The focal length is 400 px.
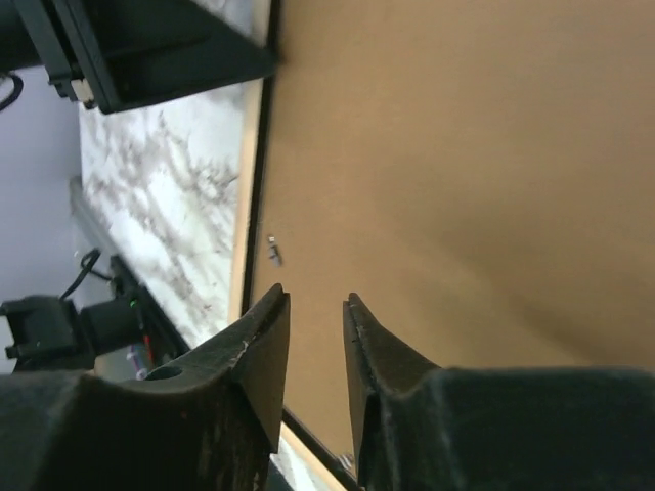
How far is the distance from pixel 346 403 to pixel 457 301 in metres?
0.113

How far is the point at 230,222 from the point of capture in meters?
0.324

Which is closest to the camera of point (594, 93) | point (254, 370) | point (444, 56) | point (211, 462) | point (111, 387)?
point (111, 387)

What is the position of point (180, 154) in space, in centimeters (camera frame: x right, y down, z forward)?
(-13.6, -8.5, 36.1)

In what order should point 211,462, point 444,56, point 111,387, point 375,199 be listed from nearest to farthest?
point 111,387, point 211,462, point 444,56, point 375,199

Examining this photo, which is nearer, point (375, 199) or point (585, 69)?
point (585, 69)

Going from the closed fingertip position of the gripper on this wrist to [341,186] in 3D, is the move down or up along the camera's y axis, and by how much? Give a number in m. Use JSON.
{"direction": "up", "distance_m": 0.053}

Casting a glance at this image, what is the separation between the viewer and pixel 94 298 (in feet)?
2.186

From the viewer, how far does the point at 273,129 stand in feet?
0.805

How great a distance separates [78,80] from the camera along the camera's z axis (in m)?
0.180

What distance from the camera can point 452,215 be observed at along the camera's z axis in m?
0.173

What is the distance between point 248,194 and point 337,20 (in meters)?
0.124

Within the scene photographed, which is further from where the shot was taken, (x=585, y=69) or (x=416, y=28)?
(x=416, y=28)

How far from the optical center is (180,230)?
39.1cm

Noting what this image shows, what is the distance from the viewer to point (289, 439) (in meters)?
0.312

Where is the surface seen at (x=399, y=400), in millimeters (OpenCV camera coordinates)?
(7, 16, 42)

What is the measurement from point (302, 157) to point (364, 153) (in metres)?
0.047

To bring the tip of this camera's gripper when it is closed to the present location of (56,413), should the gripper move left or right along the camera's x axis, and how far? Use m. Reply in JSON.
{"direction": "left", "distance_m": 0.016}

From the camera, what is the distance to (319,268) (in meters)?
0.243

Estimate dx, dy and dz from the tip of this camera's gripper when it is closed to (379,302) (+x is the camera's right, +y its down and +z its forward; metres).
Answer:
(0.032, 0.009, 0.065)

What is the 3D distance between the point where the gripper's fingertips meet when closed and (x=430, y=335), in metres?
0.075

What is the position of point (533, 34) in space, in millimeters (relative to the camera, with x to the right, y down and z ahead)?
(70, -74, 137)

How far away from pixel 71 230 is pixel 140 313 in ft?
1.047

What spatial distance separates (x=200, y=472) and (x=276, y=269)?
215 mm

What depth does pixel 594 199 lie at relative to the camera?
135 mm

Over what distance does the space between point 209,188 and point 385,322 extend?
200 mm

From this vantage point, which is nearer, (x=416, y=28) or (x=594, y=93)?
(x=594, y=93)
